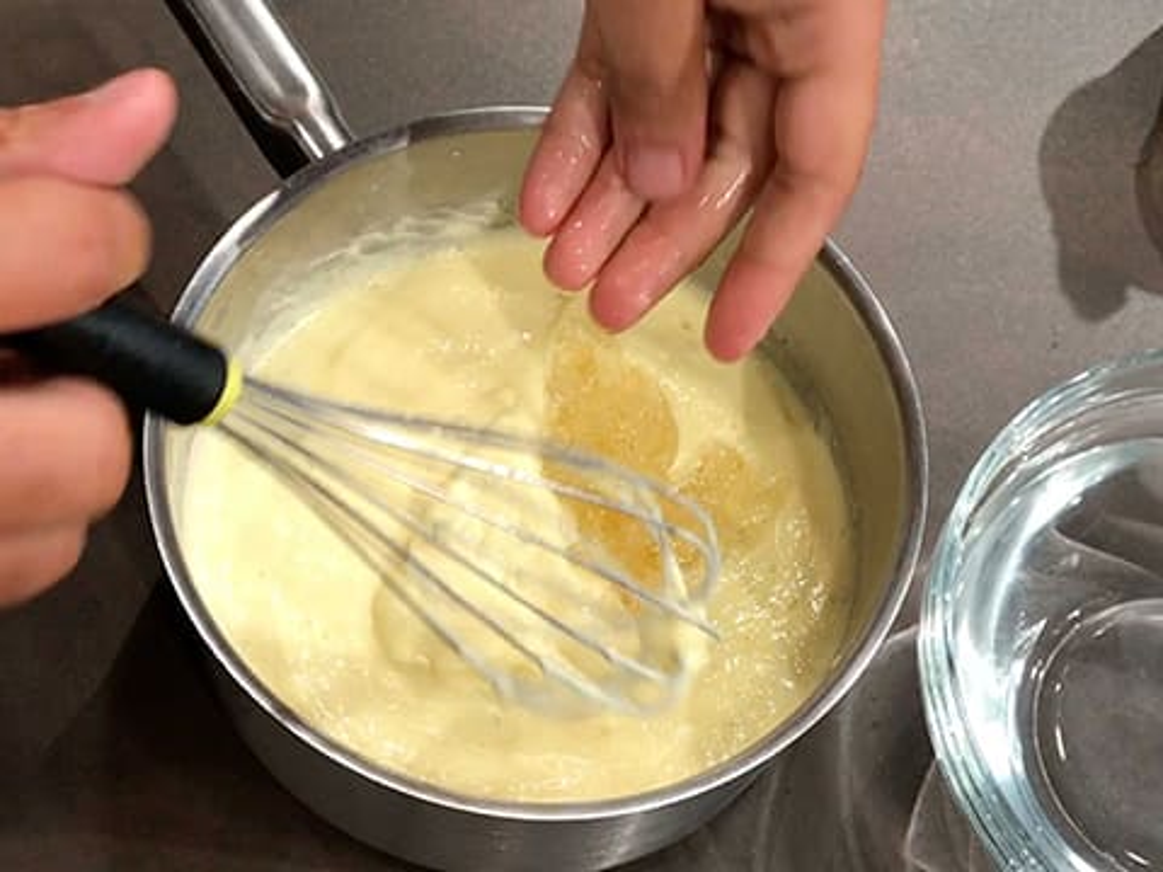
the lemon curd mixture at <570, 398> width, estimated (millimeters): 159
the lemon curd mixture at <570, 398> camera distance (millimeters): 621
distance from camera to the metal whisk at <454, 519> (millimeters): 593
